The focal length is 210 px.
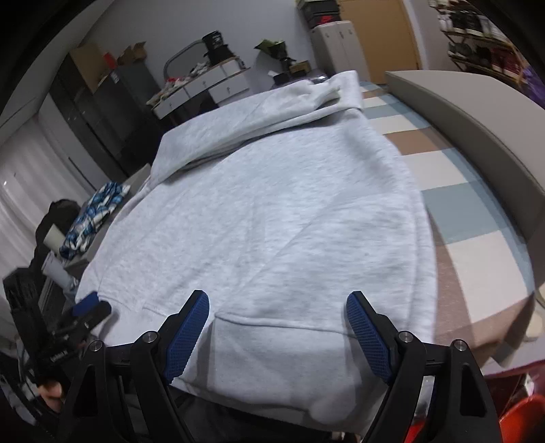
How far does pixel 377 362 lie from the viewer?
0.221 ft

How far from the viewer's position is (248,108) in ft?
1.152

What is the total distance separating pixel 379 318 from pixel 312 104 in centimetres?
31.3

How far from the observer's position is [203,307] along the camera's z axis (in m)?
0.106

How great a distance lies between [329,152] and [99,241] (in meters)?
0.504

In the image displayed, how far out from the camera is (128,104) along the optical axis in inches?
51.78

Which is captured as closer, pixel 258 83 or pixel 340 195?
pixel 340 195

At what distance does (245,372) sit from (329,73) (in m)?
1.893

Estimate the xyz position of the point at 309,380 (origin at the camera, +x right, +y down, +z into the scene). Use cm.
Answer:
(1.6, 7.4, 9.0)

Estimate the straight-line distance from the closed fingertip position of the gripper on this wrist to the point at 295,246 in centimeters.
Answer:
3.2

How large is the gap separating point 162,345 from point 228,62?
1847 mm

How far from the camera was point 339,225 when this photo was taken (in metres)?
0.132

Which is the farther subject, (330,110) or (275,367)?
(330,110)

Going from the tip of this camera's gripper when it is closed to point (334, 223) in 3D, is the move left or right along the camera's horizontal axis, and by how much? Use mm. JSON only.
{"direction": "right", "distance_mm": 36}

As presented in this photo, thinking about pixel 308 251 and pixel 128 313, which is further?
pixel 128 313

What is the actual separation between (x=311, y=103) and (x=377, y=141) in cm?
15.5

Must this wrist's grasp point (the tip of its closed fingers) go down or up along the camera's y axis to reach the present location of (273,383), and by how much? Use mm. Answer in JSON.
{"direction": "down", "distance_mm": 43}

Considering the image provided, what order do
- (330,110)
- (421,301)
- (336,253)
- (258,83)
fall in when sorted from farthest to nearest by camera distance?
(258,83), (330,110), (336,253), (421,301)

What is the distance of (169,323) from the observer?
80 millimetres

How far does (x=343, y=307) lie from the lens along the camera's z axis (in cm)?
10.7

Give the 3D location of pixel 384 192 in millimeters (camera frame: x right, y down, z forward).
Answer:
(77, -32, 139)

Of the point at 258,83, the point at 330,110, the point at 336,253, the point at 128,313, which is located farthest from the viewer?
the point at 258,83

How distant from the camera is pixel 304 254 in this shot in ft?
0.421

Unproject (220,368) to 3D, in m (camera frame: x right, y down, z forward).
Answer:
(-0.035, 0.080, 0.107)

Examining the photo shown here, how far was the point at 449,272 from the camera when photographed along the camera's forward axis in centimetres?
10.8

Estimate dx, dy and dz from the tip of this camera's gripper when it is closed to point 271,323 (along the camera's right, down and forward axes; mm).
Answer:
(-5, 12, -19)

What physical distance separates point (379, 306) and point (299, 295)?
1.81 inches
